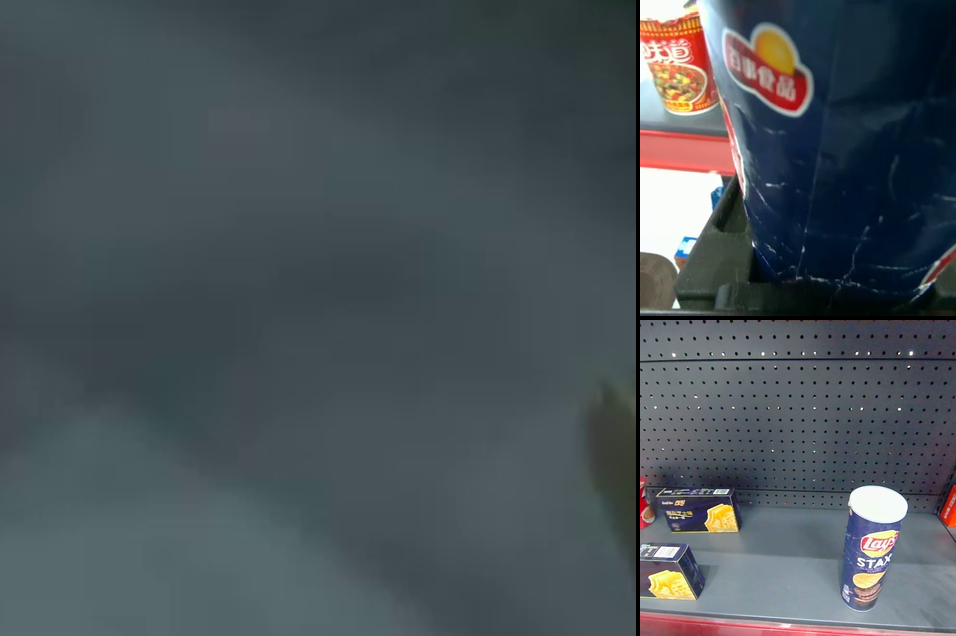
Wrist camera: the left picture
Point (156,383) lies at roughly 29.5 cm from the camera.
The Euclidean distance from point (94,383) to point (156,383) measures 1.5 cm.
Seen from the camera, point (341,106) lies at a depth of 40.1 cm.
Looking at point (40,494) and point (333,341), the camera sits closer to point (40,494).
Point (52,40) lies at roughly 41.5 cm from the camera.
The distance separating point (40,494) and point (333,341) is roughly 9.2 cm.
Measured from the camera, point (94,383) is 29.1 cm away.
